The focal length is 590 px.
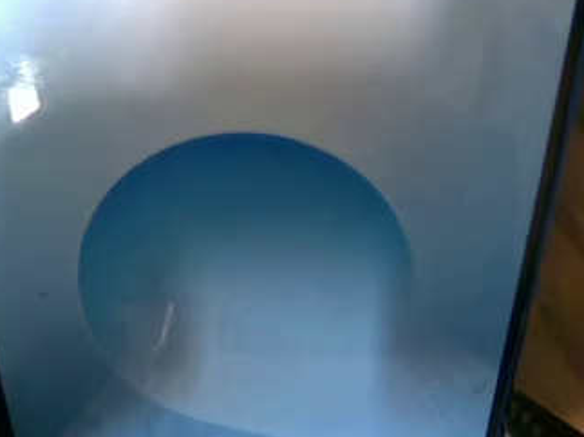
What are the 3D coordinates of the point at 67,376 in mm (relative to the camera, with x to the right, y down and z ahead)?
(-30, 21, 78)

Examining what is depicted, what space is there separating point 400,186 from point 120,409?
0.160ft

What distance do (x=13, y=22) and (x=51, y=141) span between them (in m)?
0.013

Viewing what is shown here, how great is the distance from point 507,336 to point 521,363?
2.4 centimetres

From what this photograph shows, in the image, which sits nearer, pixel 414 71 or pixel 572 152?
pixel 414 71

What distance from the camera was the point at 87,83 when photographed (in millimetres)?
61

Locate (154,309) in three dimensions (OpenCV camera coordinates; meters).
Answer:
(-0.018, 0.012, 0.074)

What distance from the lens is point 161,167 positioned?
66 mm

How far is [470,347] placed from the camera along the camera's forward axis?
0.078 m

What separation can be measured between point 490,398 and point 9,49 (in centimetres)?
7.5

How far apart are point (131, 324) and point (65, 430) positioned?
2.2cm

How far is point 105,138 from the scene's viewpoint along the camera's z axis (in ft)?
0.210

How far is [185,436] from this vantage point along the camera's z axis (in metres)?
0.083

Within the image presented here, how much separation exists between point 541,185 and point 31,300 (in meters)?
0.063

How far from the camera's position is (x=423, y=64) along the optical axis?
0.062m

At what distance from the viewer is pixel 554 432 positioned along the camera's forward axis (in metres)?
0.079

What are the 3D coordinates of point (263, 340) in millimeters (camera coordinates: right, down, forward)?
(-4, 16, 76)

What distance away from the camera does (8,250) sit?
69 millimetres

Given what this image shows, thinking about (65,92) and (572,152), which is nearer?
(65,92)

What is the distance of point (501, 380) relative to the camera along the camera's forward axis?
0.081 meters
